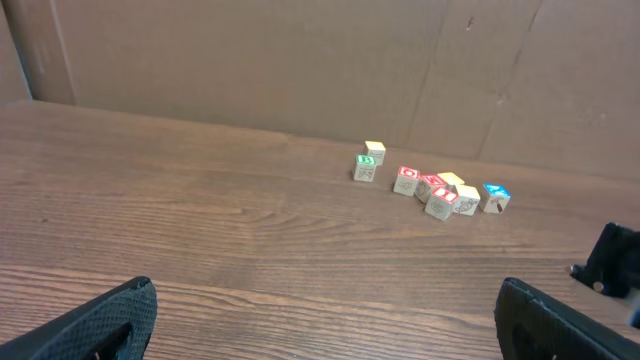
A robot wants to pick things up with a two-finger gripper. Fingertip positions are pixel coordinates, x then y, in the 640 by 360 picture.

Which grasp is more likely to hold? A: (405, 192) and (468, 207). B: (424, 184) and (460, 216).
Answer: B

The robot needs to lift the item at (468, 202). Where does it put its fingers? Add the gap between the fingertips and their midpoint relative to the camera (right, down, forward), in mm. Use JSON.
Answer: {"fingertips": [[416, 200], [460, 216]], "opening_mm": 61, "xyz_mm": [161, 37, 445]}

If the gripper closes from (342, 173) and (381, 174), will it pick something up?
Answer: Yes

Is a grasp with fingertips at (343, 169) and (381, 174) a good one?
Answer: Yes

